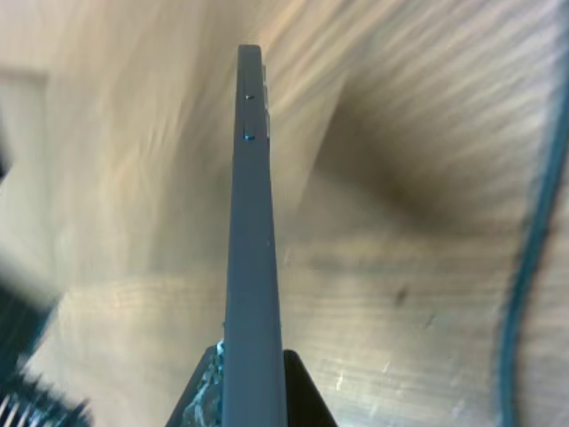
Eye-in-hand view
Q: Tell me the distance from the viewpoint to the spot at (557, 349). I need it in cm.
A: Its depth is about 13.4 centimetres.
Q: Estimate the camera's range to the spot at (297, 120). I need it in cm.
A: 22.5 centimetres, roughly.
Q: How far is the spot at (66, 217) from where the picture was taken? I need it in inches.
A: It's 26.3 inches away.
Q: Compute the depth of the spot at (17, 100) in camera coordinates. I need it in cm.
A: Its depth is about 79.2 centimetres.
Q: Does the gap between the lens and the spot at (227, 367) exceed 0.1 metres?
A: no
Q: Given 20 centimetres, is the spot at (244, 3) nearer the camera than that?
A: no
